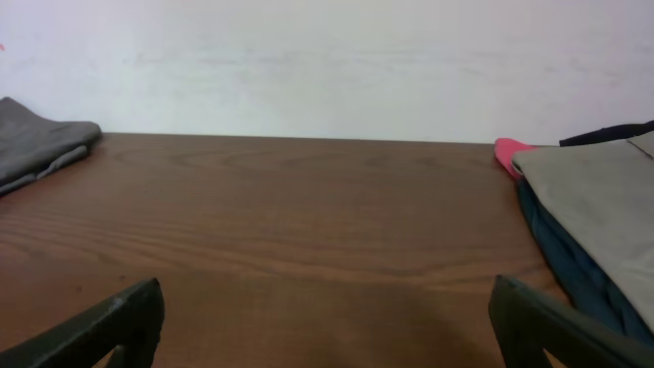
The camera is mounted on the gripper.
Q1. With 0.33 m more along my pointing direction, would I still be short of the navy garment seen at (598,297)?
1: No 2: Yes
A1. 1: No

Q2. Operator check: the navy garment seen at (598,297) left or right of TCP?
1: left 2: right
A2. 2: right

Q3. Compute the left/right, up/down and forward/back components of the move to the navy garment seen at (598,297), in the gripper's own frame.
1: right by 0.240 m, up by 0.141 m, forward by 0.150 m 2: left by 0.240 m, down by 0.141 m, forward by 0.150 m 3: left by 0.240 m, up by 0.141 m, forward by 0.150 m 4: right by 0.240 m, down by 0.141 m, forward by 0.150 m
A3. 4: right by 0.240 m, down by 0.141 m, forward by 0.150 m

